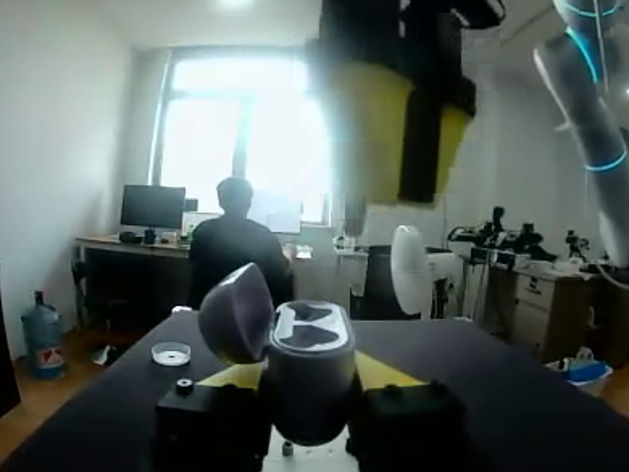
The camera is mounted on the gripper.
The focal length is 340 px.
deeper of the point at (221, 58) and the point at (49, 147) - the point at (221, 58)
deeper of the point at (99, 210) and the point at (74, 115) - the point at (99, 210)
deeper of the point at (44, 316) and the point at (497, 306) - the point at (497, 306)
